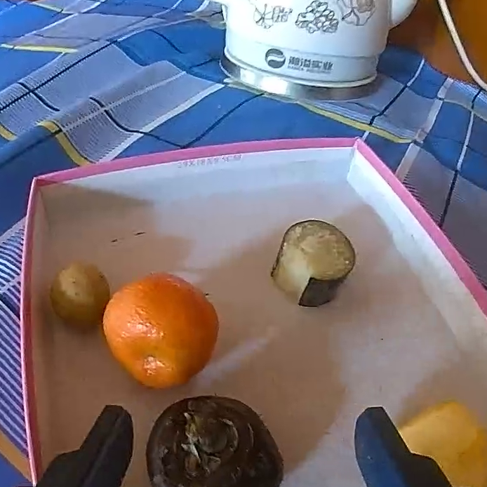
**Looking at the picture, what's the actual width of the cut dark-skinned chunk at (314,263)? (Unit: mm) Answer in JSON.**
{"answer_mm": 32}

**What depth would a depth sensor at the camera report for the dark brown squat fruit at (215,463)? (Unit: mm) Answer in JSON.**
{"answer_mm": 125}

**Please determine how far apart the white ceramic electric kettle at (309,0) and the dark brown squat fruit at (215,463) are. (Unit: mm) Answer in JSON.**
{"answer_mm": 326}

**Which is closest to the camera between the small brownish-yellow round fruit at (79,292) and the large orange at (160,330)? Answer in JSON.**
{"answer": "large orange"}

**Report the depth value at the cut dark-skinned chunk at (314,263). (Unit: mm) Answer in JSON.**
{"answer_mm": 183}

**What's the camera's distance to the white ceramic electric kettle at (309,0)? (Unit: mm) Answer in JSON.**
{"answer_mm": 275}

